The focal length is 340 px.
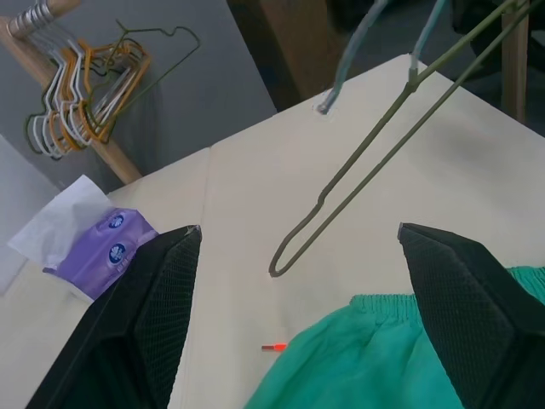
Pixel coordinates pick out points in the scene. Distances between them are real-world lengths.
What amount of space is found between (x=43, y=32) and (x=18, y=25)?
0.099ft

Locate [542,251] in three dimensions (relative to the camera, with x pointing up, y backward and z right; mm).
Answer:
(-31, -223, 183)

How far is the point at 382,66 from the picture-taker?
54.3cm

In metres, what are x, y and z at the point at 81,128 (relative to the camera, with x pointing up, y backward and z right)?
(0.117, -0.501, -0.287)

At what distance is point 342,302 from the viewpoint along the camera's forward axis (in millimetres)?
267

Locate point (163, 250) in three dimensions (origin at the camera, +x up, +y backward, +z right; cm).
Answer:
(-1.1, -8.0, -2.6)

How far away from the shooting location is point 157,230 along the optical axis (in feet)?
1.636

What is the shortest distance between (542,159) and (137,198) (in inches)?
23.20

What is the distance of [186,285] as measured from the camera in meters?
0.088

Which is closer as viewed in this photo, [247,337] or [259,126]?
[247,337]

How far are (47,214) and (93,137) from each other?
0.162 metres

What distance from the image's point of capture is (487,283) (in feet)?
0.217

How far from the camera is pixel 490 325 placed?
0.209ft

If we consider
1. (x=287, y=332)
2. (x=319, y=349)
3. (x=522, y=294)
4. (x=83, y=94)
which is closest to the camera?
(x=522, y=294)

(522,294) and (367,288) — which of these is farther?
(367,288)

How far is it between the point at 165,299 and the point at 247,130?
0.566m

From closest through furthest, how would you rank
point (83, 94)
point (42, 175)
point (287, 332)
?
point (287, 332) < point (83, 94) < point (42, 175)

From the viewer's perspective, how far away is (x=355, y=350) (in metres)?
0.210

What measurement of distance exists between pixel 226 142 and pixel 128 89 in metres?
0.213

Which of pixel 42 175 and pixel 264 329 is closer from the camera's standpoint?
pixel 264 329

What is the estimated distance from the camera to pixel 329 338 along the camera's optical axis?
0.703 ft

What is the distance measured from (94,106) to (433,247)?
2.067 feet

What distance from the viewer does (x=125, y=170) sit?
2.281 ft
